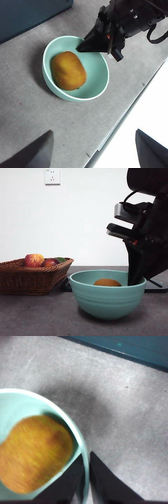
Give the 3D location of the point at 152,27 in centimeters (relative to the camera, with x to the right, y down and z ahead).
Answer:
(11.6, -9.6, 31.9)

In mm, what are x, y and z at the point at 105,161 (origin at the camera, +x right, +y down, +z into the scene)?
(38, 136, 329)

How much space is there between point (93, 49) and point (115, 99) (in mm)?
115

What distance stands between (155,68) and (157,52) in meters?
0.058

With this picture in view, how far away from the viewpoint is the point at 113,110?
0.382 meters

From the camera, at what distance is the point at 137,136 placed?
11.2 centimetres

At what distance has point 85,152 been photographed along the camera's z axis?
1.055ft

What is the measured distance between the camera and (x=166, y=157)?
8.2 centimetres

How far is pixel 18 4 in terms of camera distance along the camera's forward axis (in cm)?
38.8

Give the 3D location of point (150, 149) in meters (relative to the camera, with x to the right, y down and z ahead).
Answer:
(0.033, 0.032, 0.091)

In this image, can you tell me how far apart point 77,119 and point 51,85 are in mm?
84

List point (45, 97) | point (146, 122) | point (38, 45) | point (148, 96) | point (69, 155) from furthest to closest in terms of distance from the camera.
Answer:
point (148, 96)
point (146, 122)
point (38, 45)
point (45, 97)
point (69, 155)

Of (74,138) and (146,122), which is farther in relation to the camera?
(146,122)

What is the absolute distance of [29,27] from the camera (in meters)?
0.376

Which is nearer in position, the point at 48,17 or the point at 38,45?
the point at 38,45

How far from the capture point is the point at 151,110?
1.383 feet

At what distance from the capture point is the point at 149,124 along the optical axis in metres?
0.404

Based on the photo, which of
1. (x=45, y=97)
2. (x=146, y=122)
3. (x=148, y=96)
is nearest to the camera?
(x=45, y=97)

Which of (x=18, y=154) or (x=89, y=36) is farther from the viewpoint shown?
(x=89, y=36)

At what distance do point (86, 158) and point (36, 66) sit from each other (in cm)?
18.5

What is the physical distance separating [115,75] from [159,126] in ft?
0.491

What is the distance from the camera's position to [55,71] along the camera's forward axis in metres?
0.332
